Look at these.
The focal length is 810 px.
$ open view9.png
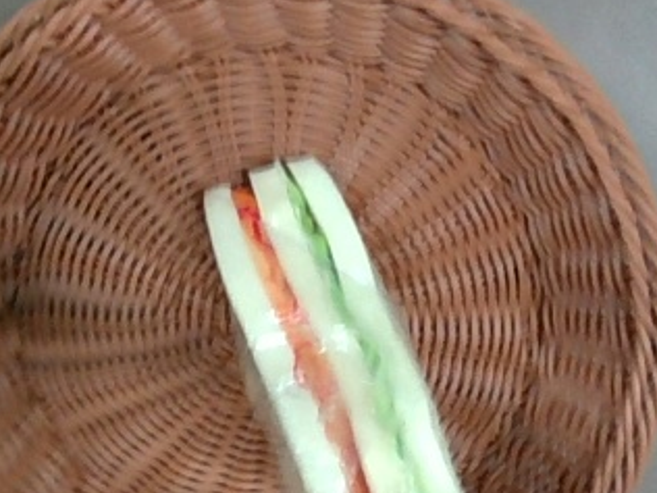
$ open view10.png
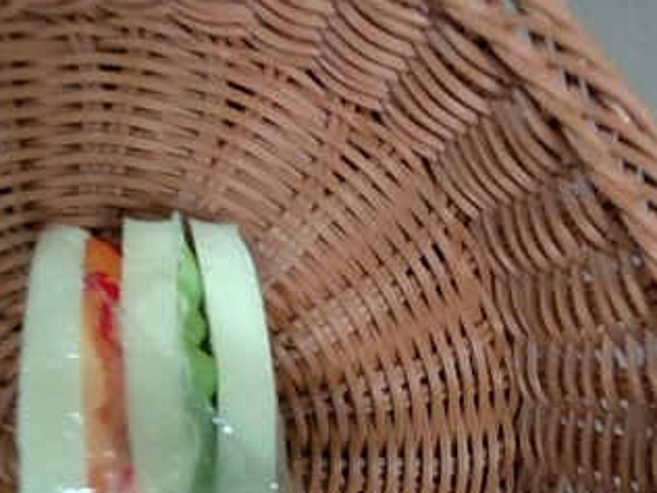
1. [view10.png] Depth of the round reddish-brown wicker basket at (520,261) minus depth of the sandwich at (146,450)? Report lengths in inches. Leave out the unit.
1.9
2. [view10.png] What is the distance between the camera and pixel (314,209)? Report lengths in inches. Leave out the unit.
7.9
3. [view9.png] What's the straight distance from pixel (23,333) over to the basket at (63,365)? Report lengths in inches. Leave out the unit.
0.8
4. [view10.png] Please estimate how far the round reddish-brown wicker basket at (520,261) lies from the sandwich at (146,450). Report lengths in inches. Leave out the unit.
3.9
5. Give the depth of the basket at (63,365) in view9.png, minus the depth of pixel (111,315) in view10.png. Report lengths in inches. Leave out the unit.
6.9
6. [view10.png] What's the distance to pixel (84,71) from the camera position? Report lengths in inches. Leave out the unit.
7.6
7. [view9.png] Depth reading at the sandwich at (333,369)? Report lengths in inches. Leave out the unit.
10.1
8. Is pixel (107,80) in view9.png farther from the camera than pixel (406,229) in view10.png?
yes
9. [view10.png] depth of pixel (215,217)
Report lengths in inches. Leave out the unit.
7.8
